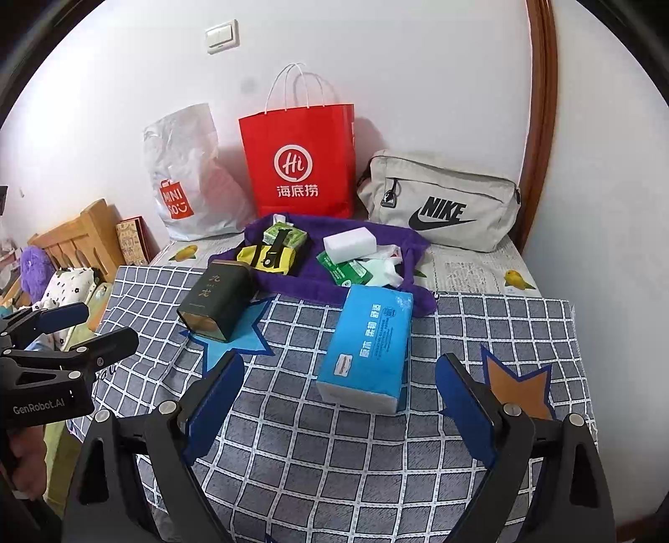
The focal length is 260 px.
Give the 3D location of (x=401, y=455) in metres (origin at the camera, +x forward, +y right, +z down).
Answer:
(0.221, 0.065, 0.179)

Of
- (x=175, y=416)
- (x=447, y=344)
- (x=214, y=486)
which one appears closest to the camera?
(x=175, y=416)

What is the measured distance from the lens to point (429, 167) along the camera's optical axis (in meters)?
0.468

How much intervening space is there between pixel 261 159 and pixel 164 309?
37.1 cm

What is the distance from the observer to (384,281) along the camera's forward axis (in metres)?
0.382

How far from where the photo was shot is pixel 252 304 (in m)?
0.412

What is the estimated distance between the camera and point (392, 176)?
0.493m

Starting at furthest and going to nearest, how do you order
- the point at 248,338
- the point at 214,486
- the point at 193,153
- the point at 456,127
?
the point at 456,127 > the point at 193,153 > the point at 248,338 > the point at 214,486

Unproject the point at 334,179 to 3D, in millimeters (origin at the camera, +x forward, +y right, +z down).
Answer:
(508, -11, -218)

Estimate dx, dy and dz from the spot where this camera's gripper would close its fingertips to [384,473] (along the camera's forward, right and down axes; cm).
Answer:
(7.9, 4.4, 15.7)

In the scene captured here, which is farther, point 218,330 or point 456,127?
point 456,127

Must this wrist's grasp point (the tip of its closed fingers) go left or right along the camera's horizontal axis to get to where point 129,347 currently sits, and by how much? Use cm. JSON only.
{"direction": "left", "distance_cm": 13.4}

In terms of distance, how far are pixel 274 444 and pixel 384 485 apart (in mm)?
131

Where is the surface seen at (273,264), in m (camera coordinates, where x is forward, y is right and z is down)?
(0.453, -0.119, -0.036)

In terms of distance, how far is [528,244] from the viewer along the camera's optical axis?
23.95 inches

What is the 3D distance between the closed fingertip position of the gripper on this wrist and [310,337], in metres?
0.240

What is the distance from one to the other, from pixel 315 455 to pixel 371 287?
22.5 cm

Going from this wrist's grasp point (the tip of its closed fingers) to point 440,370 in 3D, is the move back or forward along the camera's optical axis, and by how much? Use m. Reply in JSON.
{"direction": "back", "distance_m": 0.026}

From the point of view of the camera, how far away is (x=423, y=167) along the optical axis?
47.0cm

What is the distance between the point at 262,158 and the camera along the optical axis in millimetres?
493

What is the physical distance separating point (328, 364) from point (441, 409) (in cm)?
14.8

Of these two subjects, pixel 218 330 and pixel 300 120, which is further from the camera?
pixel 300 120

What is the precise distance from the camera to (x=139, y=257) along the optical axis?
2.550 feet

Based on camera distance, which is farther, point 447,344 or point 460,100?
point 460,100

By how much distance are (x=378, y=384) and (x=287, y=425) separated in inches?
4.67

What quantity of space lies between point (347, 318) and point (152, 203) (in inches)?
33.03

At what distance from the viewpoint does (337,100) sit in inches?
19.49
